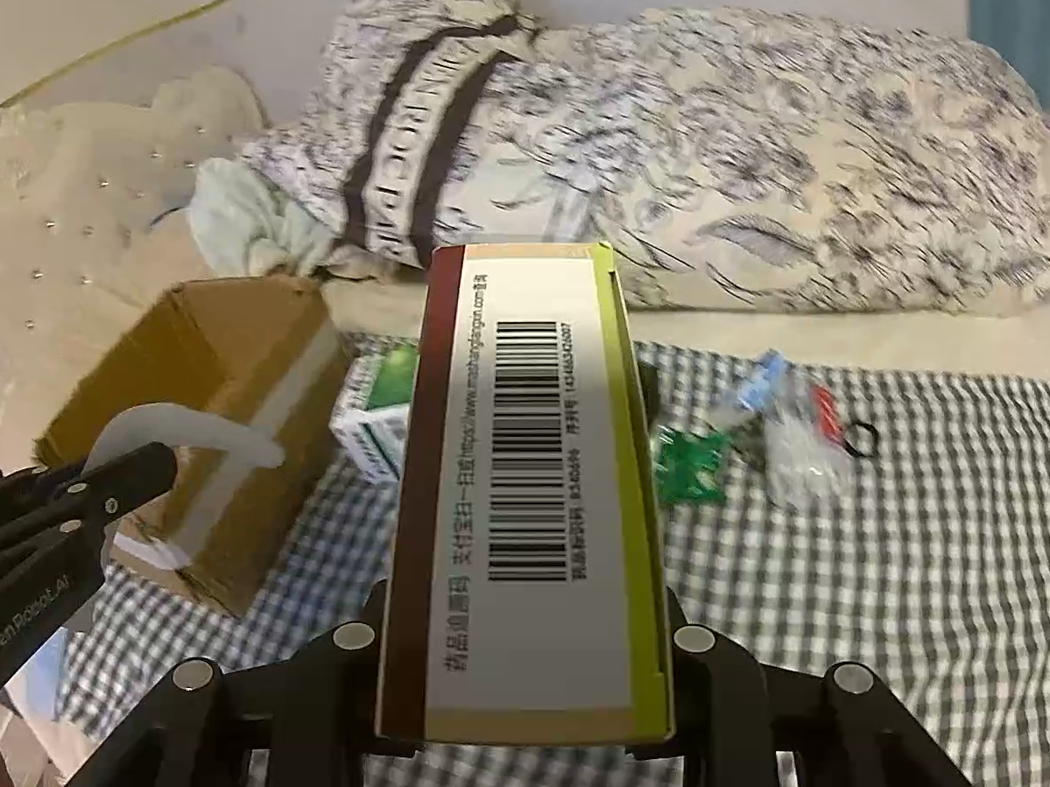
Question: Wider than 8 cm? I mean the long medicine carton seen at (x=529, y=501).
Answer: no

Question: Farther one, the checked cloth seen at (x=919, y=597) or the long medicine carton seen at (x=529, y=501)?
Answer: the checked cloth

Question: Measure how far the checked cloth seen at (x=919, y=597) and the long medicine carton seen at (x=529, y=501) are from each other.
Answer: 36.4 cm

